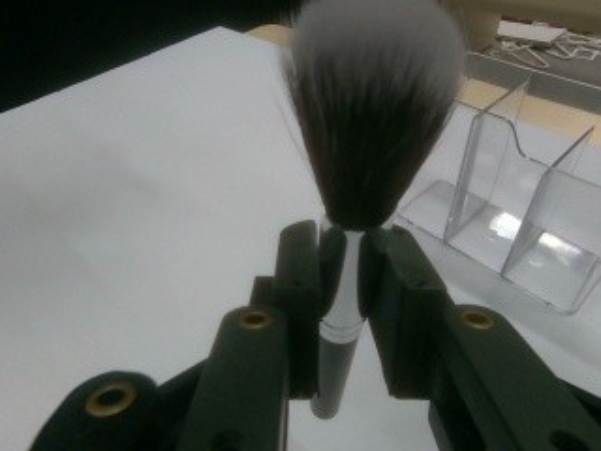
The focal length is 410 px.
depth of the upright makeup brush @ [372, 113]: 7.3 cm
depth of the surface at [339, 215]: 8.5 cm
depth of the surface at [109, 350]: 23.8 cm
depth of the surface at [36, 143]: 40.6 cm
depth of the surface at [203, 102]: 44.5 cm
depth of the surface at [316, 286]: 7.4 cm
